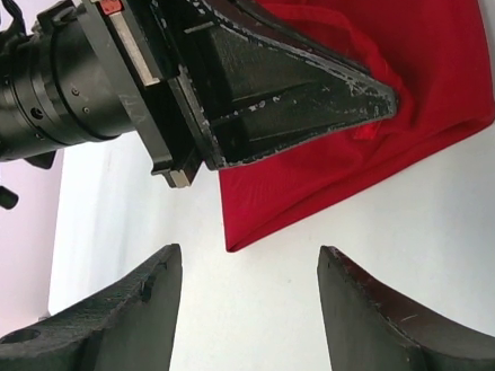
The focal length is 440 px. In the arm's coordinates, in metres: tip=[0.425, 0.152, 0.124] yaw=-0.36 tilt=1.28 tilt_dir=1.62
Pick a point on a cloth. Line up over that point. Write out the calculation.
Cloth: pixel (361, 8)
Spot straight below the gripper: (424, 261)
Gap right in the picture ≈ -0.022 m
Gap up in the picture ≈ 0.143 m
Picture right, in the arm's axes = (cos(yaw), sin(yaw)) = (cos(-0.36), sin(-0.36)) = (0.936, -0.352)
Picture up, in the arm's axes = (-sin(yaw), cos(yaw)) = (0.352, 0.936)
Move = gap right * picture right + gap up * picture up = -0.022 * (0.936, -0.352) + 0.143 * (0.352, 0.936) = (0.030, 0.142) m
Goal = tip + move = (0.425, 0.152) + (0.030, 0.142) = (0.455, 0.294) m
Length of the move = sqrt(0.030^2 + 0.142^2) = 0.145 m
Lined up to begin with (within 0.02 m)? 0.145 >= 0.02, so no
